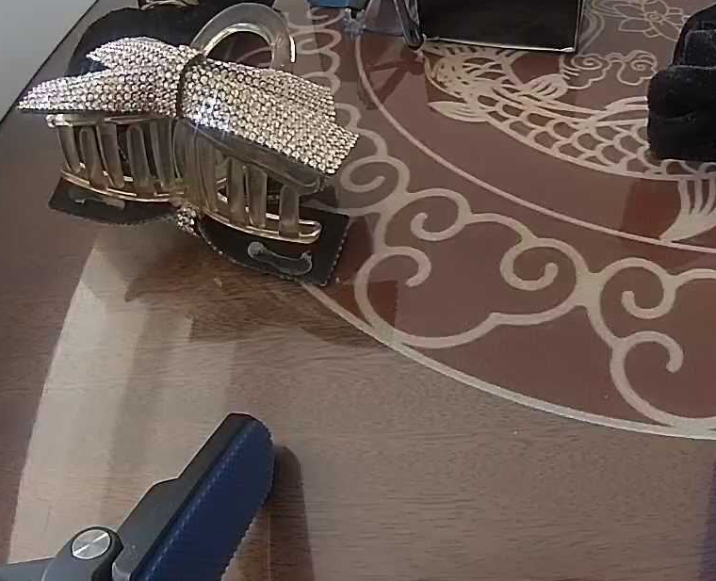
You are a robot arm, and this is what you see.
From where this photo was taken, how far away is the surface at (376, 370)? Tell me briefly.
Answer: I'd estimate 13.1 cm.
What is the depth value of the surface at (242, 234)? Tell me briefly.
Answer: 15.2 cm from the camera.
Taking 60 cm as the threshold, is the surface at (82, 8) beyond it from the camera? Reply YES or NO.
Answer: NO
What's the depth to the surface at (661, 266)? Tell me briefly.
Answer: Its depth is about 12.9 cm.
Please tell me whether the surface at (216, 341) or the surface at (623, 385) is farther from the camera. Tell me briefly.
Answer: The surface at (216, 341) lies farther out.
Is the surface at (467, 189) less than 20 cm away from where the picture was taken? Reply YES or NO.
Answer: YES
